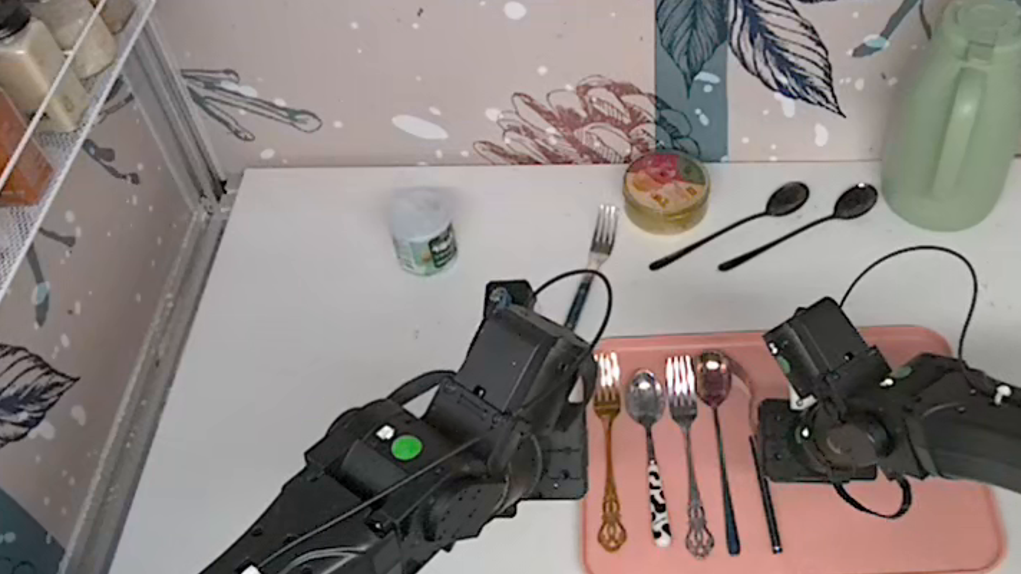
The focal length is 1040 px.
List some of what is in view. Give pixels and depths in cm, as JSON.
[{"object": "yellow round tin", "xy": [666, 193], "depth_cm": 117.0}, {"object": "black spoon near tin", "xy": [792, 195], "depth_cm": 120.3}, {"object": "green plastic jug", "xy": [952, 139], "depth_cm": 102.2}]
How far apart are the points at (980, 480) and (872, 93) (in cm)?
66.4
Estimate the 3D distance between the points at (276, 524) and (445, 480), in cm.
8.2
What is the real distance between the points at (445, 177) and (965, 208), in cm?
61.1
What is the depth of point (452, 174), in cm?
124.9
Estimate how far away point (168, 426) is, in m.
1.03
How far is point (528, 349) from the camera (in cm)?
58.0
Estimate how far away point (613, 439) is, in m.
1.00
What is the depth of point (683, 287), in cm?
115.8
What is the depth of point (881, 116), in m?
1.24
